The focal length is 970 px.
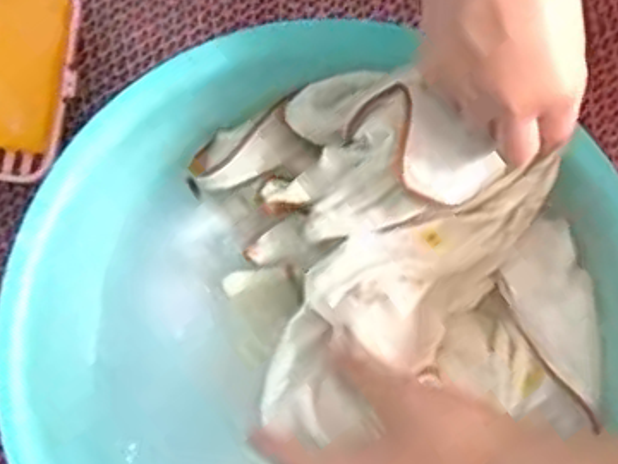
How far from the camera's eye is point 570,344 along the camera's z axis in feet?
1.684

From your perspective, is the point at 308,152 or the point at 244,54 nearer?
the point at 244,54

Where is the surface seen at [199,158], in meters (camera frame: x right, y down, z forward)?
(-0.063, -0.042, 0.559)

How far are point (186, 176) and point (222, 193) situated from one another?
0.077 ft

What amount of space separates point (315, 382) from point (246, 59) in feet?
0.567

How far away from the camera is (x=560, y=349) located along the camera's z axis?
1.690 feet

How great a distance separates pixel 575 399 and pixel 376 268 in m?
0.124

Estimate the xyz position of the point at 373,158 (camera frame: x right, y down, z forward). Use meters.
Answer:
(0.033, -0.037, 0.495)

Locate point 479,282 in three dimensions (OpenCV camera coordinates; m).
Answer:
(0.091, 0.026, 0.525)

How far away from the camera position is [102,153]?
49.3cm

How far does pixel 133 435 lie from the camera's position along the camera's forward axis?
0.527m

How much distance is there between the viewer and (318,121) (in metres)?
0.532

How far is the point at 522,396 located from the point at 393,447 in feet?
0.486

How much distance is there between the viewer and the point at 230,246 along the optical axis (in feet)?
1.860

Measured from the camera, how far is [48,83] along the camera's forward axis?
60.7 cm

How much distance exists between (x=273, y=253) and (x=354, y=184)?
0.065 metres

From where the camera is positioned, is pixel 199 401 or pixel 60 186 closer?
pixel 60 186

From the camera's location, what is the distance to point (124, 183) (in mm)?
519

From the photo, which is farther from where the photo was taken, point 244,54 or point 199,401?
point 199,401

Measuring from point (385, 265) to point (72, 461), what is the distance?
18.7 centimetres

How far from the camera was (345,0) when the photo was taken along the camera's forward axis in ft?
2.102
